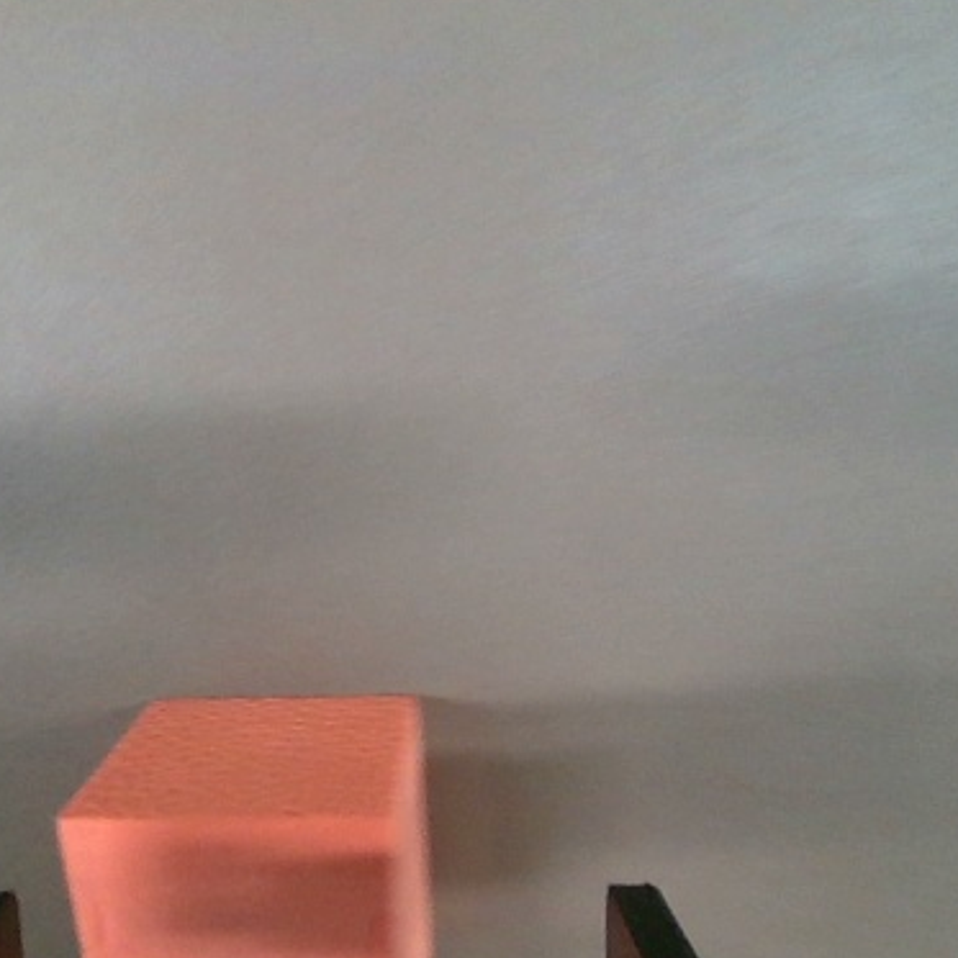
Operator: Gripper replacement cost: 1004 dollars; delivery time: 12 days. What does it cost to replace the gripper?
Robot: Replacing the gripper costs 1004 dollars.
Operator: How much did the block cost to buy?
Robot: Can't tell from the photo.
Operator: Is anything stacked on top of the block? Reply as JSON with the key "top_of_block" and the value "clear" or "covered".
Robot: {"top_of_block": "clear"}
Operator: How far left or right of the fingertips is the orange block at x=250, y=910? I need it in m. Count right as positive.
Robot: -0.010
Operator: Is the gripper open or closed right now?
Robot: It's open.
